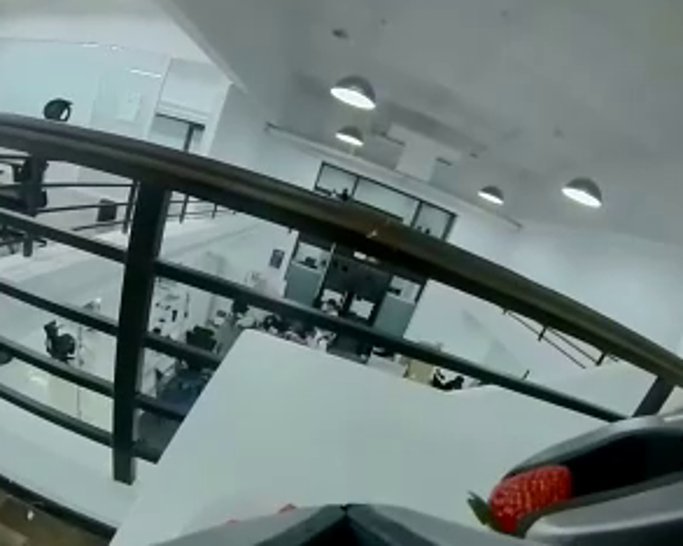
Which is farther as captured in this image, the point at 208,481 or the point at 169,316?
the point at 169,316

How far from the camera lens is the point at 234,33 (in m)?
3.729

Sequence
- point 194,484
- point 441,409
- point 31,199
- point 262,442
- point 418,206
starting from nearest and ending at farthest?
point 194,484, point 262,442, point 441,409, point 31,199, point 418,206

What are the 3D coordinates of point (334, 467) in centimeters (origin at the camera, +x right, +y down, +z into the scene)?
(-0.8, 21.2, 34.6)

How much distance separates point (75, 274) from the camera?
2253mm

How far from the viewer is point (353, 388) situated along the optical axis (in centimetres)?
52.2

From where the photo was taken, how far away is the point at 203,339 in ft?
18.974

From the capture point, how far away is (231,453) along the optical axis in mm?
310

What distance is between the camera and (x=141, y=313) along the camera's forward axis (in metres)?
0.713

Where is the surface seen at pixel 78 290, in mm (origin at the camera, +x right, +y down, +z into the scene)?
(-2012, 68, 2337)

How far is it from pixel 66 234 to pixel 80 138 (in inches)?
8.31

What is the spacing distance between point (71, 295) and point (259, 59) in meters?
4.242

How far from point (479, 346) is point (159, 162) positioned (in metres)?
8.490

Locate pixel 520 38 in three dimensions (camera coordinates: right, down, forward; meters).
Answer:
(2.097, -2.868, 3.691)

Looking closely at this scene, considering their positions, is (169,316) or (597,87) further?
(169,316)

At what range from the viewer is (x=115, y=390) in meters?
0.739

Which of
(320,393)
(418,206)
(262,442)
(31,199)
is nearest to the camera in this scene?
(262,442)

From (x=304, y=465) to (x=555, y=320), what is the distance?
0.629m

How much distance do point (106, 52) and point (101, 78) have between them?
0.418 m

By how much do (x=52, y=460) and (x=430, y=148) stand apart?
7.120 m

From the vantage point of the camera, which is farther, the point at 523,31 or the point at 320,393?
the point at 523,31

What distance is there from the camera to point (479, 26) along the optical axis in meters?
3.809

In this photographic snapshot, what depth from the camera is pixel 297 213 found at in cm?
65.3
